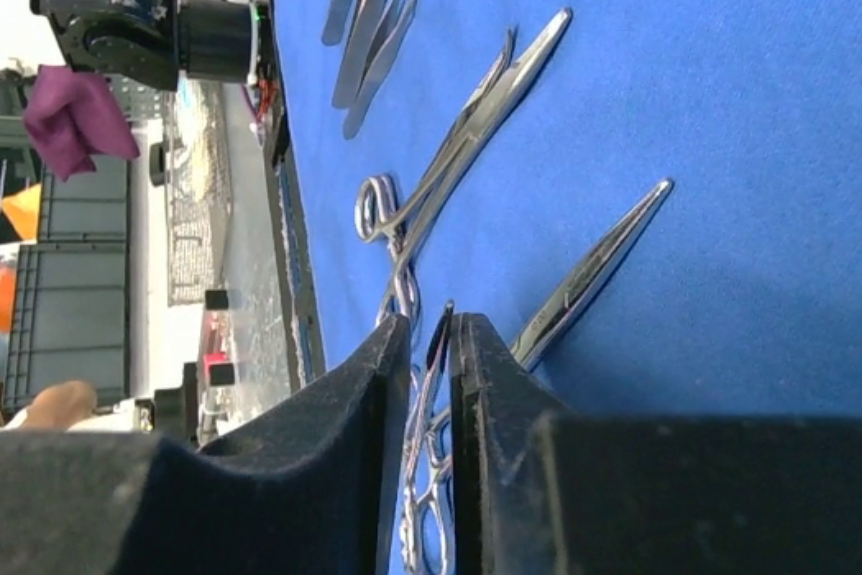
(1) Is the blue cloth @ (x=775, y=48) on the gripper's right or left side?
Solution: Right.
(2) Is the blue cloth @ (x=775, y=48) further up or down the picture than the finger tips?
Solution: Up.
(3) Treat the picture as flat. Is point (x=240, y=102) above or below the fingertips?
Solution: Above.
